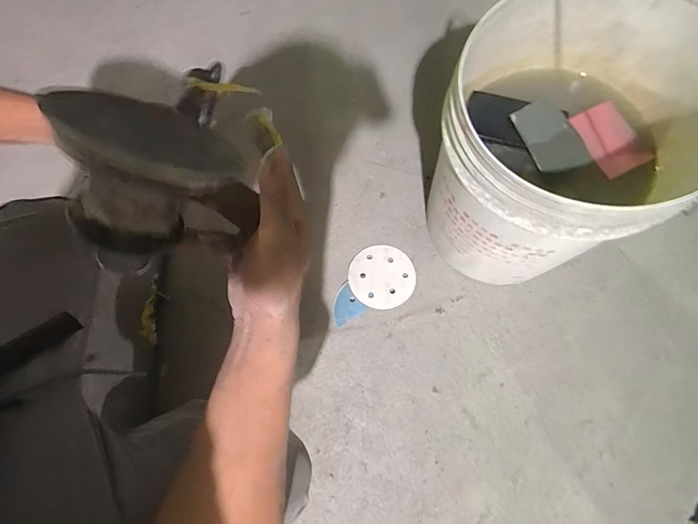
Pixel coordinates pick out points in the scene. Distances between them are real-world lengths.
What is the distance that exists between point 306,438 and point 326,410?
5.5cm

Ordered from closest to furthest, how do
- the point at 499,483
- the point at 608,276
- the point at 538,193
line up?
1. the point at 538,193
2. the point at 499,483
3. the point at 608,276

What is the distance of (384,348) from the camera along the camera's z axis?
2.177ft

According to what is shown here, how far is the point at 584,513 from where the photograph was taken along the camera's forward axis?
0.579 metres

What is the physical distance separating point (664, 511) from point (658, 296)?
330 mm

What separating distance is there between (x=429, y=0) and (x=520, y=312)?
71.6 cm

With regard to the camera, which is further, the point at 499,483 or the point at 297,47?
the point at 297,47

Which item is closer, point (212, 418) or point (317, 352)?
point (212, 418)

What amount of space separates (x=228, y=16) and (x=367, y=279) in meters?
0.699

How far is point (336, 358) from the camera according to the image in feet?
2.177

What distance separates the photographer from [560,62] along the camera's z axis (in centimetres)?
54.9

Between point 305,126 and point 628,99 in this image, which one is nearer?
point 628,99

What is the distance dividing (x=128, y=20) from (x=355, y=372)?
38.18 inches

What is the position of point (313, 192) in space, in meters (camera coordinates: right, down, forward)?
(-0.069, -0.135, 0.745)

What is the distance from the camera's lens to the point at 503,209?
40.8 cm

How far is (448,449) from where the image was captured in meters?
0.616

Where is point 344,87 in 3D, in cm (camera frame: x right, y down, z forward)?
(-1.0, -36.6, 80.5)

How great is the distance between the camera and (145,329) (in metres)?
0.665

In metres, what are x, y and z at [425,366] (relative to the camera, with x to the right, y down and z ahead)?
(0.130, 0.179, 0.653)

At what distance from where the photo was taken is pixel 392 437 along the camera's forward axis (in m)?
0.627

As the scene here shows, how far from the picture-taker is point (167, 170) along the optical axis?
217 millimetres

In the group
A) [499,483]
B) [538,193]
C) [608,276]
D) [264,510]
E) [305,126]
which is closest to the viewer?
[264,510]

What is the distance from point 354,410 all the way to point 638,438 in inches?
17.83
